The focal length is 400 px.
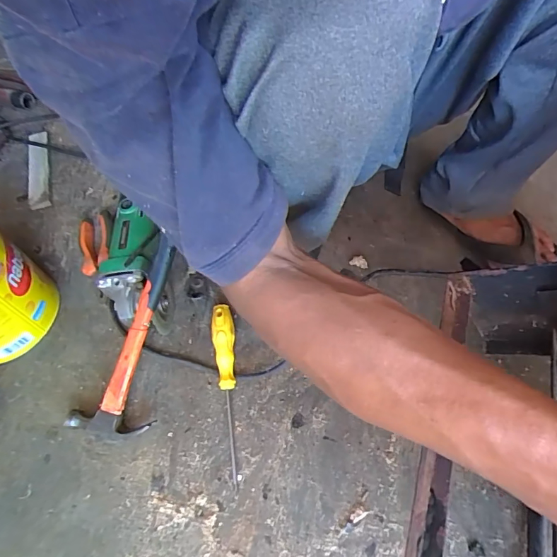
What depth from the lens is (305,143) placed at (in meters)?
0.207

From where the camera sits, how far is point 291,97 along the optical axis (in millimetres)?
188

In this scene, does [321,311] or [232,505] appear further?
[232,505]

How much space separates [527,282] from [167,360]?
408mm

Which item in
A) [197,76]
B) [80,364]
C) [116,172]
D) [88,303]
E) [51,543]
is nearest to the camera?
[197,76]

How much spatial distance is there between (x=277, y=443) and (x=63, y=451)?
0.244 m

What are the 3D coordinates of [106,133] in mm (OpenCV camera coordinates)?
(-90, -76, 210)

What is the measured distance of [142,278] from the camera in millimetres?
523

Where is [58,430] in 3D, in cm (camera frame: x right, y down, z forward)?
(-25.7, 17.8, 46.9)

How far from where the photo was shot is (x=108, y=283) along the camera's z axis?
515 millimetres

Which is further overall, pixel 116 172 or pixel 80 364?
pixel 80 364

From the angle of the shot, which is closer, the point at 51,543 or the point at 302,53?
the point at 302,53

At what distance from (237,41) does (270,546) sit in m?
0.444

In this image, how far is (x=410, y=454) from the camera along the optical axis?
45.2 cm

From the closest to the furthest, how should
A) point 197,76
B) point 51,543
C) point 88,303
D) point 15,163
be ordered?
1. point 197,76
2. point 51,543
3. point 88,303
4. point 15,163

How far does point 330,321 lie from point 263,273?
5.5 cm

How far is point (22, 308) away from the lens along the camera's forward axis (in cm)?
49.4

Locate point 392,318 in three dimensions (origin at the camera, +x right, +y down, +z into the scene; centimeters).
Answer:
(6.7, 2.3, 23.5)

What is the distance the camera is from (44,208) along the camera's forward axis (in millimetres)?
689

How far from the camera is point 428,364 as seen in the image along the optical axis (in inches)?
8.31

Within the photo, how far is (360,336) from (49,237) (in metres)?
0.605

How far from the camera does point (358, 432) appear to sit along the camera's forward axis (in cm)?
46.7

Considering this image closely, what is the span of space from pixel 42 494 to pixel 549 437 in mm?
480
